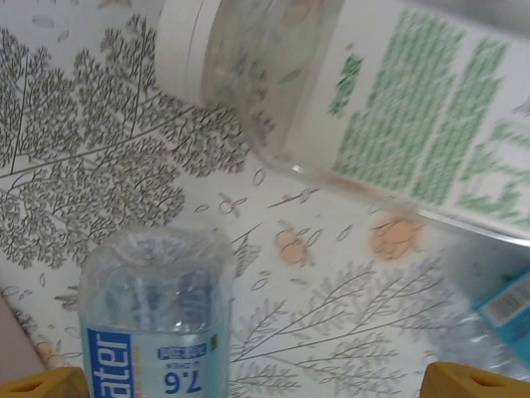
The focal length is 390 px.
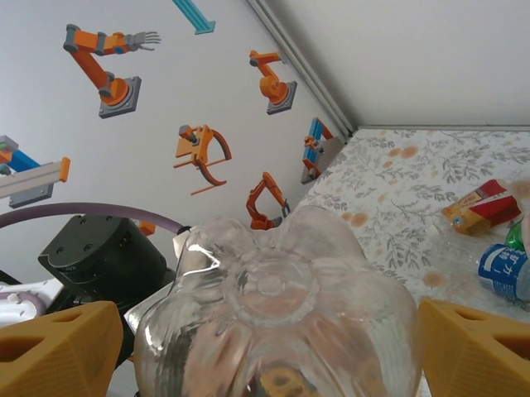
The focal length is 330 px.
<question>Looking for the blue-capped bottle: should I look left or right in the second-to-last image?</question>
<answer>Left.</answer>
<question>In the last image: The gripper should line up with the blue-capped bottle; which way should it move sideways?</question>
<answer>Right.</answer>
